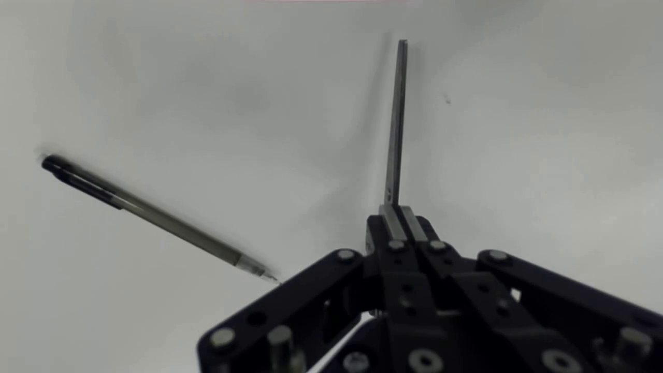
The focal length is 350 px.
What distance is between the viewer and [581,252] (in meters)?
0.198

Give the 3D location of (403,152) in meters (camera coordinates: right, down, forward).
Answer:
(0.040, -0.017, 0.181)

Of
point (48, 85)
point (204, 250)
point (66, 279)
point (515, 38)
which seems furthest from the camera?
point (66, 279)

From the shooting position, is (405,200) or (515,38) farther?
(405,200)

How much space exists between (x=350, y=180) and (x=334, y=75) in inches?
2.19

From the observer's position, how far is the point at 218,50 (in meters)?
0.167

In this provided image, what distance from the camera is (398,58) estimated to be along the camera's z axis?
16.2cm

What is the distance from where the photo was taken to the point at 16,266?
0.241 metres

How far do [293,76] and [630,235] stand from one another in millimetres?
198

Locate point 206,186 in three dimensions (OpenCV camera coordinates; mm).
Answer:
(-68, 0, 201)

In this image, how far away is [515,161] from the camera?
179 mm

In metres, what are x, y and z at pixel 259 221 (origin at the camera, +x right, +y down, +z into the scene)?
(-0.039, 0.021, 0.208)

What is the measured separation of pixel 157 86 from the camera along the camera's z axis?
0.582 ft

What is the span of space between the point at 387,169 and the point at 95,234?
0.185m

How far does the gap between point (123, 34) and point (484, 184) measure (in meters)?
0.193

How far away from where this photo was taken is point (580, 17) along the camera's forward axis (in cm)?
14.8

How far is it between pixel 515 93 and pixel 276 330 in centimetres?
14.8

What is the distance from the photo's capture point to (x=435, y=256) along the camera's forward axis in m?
0.120

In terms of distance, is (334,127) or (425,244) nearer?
(425,244)

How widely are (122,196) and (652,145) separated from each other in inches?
10.90

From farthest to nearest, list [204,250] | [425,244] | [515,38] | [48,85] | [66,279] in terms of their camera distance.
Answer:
[66,279]
[204,250]
[48,85]
[515,38]
[425,244]

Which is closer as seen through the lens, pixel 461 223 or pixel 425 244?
pixel 425 244

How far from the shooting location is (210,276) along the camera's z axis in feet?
0.755
